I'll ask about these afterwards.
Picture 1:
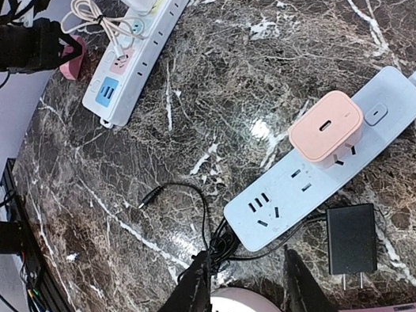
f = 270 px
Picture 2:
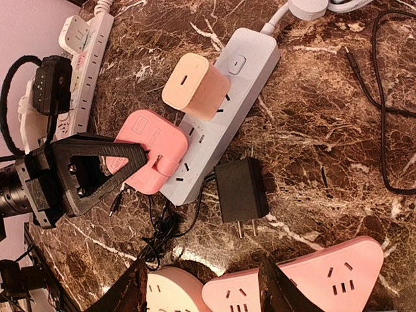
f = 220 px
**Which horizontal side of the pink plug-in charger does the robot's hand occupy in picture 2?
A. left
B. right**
B.

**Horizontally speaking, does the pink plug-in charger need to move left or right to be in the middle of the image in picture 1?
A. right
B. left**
B.

